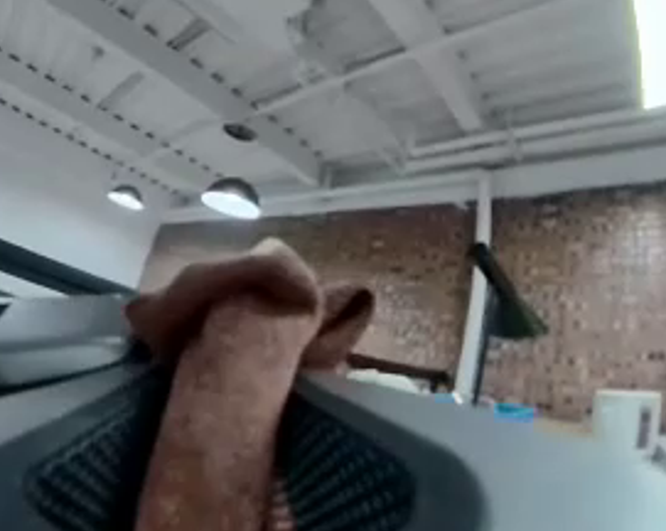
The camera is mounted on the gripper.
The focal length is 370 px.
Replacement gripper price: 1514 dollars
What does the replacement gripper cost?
The replacement gripper costs 1514 dollars.

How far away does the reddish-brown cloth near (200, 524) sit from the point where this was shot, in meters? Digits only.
0.08

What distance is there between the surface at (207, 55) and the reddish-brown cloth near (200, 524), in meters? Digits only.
3.37

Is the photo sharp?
No, it's rather blurry.

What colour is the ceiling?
The ceiling is white.

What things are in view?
Cloth, hanging lamps, brick wall, white mug, ceiling beams

